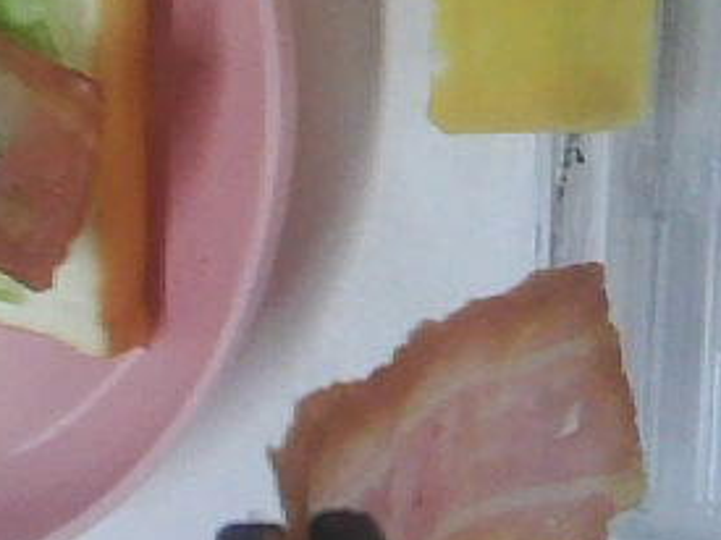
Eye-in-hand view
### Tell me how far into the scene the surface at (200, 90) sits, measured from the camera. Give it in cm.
26.2cm

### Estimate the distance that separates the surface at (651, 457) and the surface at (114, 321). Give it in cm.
10.8cm

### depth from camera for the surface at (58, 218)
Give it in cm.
23.8cm

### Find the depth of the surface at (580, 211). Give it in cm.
25.4cm

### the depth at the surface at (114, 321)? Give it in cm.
25.9cm

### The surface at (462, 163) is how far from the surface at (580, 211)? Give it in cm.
2.5cm

